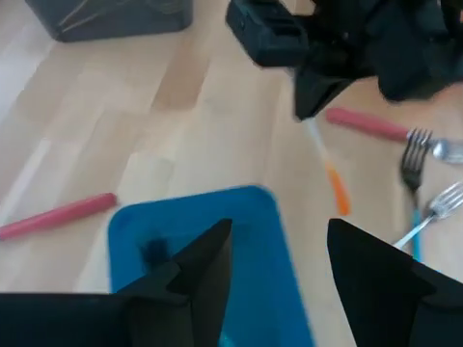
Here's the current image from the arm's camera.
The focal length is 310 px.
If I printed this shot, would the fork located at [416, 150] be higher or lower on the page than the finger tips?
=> The fork located at [416, 150] is higher in the shot.
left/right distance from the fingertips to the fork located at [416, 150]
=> Looks like 182 mm right.
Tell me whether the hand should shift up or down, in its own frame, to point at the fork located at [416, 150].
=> The gripper should go down.
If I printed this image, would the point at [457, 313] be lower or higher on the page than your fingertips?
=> In the image, the point at [457, 313] appears lower than the fingertips.
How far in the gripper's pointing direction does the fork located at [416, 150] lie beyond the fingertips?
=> Approx. 256 mm.
